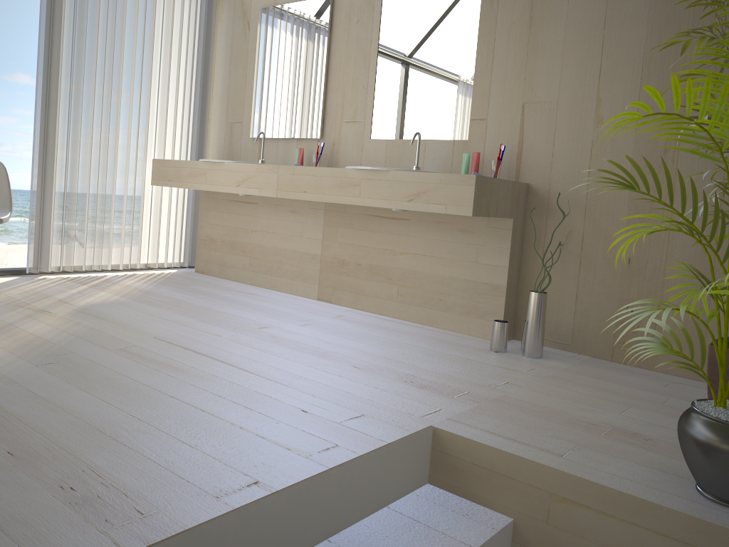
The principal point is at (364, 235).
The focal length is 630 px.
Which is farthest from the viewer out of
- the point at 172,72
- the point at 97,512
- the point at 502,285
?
the point at 172,72

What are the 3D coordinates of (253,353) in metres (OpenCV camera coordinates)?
(-0.43, 0.46, 2.45)

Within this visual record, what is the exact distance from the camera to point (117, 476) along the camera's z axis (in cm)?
136

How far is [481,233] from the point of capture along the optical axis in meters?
3.09

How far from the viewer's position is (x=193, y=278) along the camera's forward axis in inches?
166

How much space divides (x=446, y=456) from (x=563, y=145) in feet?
5.68

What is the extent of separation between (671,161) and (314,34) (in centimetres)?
226

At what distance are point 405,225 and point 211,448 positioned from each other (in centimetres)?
201

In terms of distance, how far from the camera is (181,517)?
1.21m

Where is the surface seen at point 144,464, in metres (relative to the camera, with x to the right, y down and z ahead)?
(-0.50, 0.52, 1.42)

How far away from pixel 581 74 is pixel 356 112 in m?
1.35

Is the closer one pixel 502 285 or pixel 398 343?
pixel 398 343

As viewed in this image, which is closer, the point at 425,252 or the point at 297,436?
the point at 297,436

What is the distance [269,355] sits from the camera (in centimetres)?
245

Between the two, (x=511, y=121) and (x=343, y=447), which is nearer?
(x=343, y=447)

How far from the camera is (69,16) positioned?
147 inches

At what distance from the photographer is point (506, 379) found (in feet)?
7.81

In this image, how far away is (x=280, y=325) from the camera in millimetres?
3005

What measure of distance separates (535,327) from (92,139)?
2.90 m

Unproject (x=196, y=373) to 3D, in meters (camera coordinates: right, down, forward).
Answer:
(-0.57, 0.47, 2.13)

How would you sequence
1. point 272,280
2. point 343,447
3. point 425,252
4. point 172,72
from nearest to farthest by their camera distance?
point 343,447 < point 425,252 < point 272,280 < point 172,72

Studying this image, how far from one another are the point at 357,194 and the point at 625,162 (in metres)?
1.23

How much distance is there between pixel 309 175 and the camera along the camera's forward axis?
3270 millimetres
